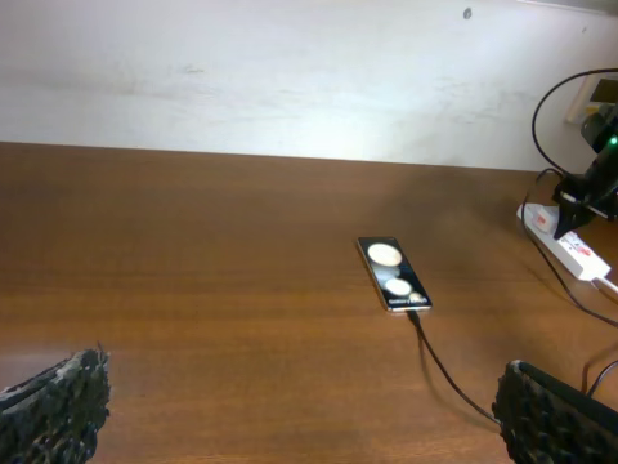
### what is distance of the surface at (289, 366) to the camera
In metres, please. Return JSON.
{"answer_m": 0.493}

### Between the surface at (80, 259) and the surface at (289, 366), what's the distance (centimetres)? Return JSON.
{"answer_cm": 33.1}

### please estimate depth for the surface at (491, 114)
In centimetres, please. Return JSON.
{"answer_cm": 95.7}

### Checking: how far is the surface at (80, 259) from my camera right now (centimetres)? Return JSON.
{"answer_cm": 58.2}

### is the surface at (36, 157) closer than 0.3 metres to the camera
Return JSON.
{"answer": false}

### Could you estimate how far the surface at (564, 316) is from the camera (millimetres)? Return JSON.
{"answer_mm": 636}

